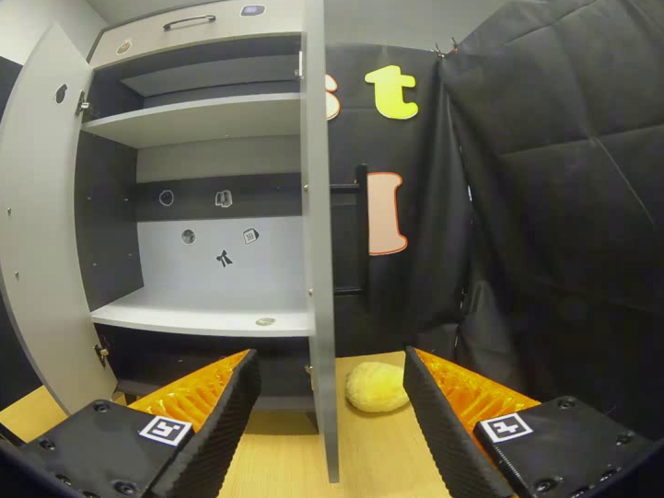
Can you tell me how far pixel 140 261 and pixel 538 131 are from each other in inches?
43.25

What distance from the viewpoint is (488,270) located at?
0.893 m

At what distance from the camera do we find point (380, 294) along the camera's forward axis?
1022 millimetres

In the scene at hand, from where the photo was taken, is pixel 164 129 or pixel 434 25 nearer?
pixel 164 129

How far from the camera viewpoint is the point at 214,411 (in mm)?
89

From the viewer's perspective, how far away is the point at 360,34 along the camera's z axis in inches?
38.05

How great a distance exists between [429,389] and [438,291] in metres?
0.972

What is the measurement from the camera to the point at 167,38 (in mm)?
353

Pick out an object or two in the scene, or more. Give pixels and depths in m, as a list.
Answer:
- shoe cabinet (200, 30): 0.360 m

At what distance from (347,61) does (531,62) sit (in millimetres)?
719

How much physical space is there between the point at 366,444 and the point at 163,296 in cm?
61.0

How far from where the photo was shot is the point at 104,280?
492 millimetres

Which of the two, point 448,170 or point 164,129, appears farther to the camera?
point 448,170

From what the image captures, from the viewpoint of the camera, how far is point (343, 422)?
600mm

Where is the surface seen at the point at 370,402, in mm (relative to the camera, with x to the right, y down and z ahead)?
(90, 412, 606)

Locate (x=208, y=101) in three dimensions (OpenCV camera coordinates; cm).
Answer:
(-20.4, -27.1, 39.9)

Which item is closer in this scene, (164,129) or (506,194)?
(164,129)

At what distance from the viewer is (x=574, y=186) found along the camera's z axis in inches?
19.74
